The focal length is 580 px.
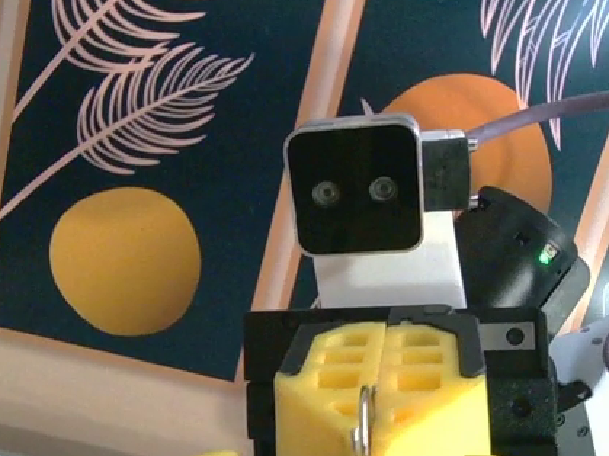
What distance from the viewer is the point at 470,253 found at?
0.835 ft

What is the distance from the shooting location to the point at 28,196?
68.3 cm

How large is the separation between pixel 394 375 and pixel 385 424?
0.074 feet

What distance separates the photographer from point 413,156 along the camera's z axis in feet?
0.585

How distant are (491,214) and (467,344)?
0.421 feet

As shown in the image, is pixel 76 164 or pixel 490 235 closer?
pixel 490 235

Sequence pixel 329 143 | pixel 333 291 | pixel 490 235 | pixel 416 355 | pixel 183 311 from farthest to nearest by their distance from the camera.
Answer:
pixel 183 311, pixel 490 235, pixel 333 291, pixel 329 143, pixel 416 355

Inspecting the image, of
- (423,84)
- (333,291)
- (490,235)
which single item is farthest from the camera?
(423,84)

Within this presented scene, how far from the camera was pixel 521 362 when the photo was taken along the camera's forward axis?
0.184m

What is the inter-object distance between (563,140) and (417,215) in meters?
0.543

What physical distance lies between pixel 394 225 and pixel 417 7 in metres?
0.521

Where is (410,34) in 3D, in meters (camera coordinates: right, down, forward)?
(0.118, -0.213, 0.642)

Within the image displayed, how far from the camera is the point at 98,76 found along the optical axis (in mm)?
664

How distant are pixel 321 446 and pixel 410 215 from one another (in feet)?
0.293

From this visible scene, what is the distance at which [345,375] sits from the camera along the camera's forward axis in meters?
0.137

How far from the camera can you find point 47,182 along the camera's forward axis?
680 millimetres

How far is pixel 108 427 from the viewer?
2.330 feet

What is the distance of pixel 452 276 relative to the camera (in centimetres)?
19.8

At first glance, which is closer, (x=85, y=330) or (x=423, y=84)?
(x=423, y=84)

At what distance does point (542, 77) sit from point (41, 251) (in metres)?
0.610

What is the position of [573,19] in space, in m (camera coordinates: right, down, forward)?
(0.298, -0.231, 0.633)

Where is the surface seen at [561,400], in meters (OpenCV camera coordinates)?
(0.130, 0.087, 0.276)

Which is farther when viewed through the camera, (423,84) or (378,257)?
(423,84)
